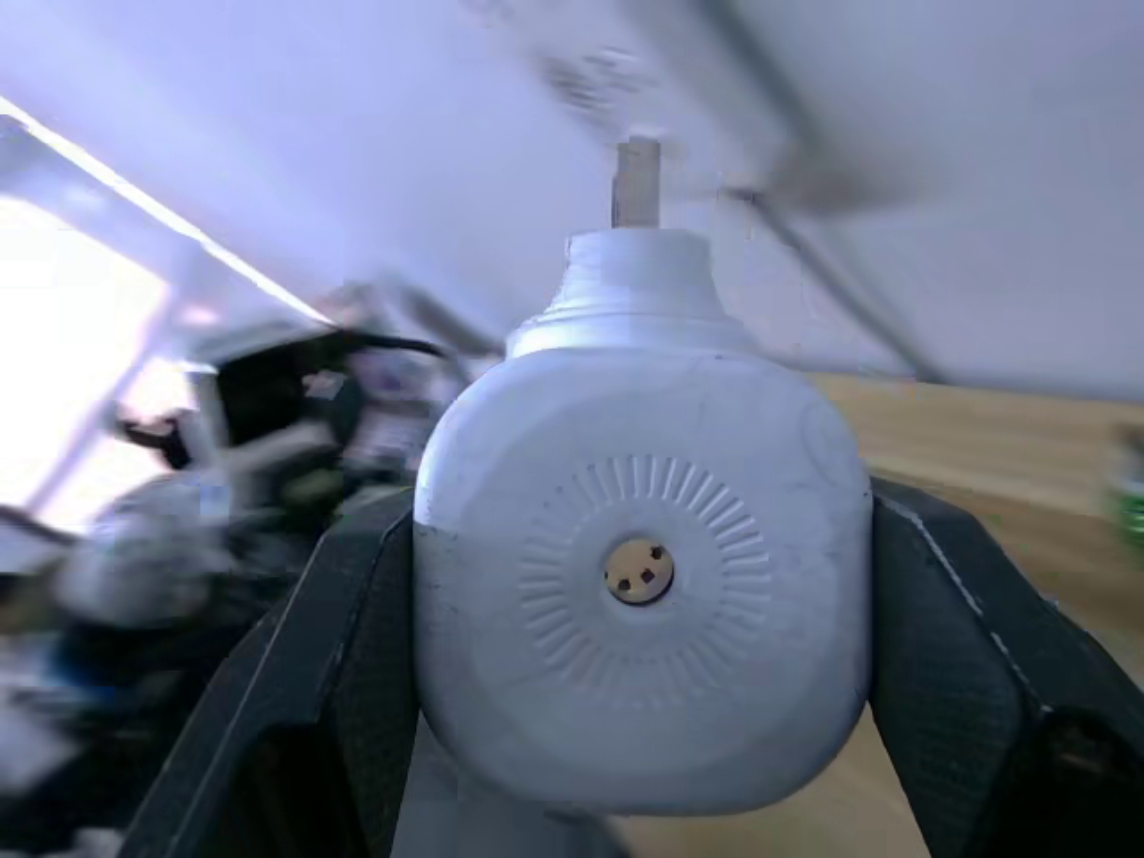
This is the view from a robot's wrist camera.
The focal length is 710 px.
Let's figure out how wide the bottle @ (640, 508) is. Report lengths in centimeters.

5.4 centimeters

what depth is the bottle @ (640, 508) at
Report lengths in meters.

0.082 meters

